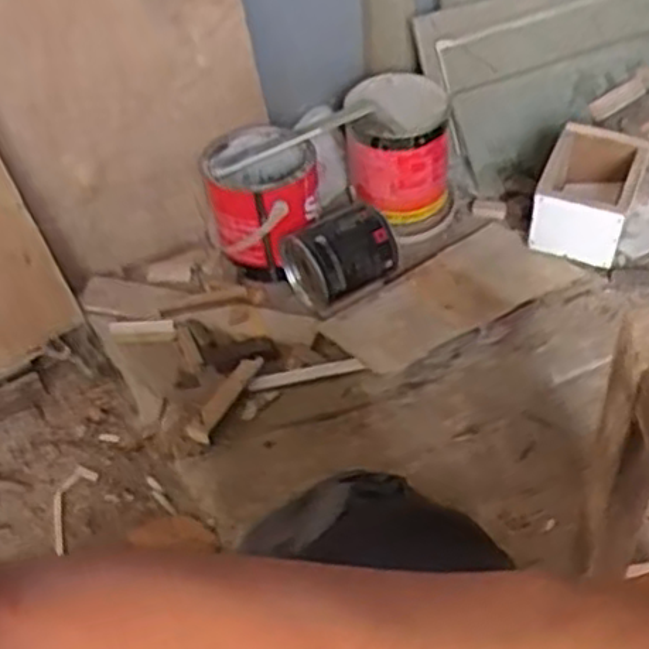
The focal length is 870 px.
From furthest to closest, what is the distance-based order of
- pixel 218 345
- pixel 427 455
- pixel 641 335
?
pixel 218 345 > pixel 427 455 > pixel 641 335

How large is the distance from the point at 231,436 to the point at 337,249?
0.30m

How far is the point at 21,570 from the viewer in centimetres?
36.3

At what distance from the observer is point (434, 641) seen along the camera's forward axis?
10.35 inches

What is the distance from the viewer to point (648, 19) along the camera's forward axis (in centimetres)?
147.7

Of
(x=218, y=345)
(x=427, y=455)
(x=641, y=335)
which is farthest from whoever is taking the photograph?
(x=218, y=345)

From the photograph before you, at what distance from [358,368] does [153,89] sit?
43.6 cm

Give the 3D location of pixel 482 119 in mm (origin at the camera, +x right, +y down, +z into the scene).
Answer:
(249, -318, 1387)

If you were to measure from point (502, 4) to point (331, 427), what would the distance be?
75.0cm

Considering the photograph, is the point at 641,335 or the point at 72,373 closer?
the point at 641,335

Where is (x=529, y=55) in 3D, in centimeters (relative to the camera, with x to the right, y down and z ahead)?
(32.0, -41.4, 138.0)

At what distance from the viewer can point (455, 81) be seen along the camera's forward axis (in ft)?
4.53

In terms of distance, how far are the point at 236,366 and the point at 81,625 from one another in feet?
2.52

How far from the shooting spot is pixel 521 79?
1388 mm

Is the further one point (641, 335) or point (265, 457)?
point (265, 457)

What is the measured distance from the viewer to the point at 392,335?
1.13 meters

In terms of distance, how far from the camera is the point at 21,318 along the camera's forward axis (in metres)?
1.19

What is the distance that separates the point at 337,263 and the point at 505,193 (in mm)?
325

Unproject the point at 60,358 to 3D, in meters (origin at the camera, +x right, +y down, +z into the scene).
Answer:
(-0.356, 0.048, 1.216)

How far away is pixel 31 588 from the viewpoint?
1.147 feet

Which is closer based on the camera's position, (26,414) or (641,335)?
(641,335)

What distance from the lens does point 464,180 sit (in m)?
1.34

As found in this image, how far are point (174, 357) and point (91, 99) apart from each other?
336 mm
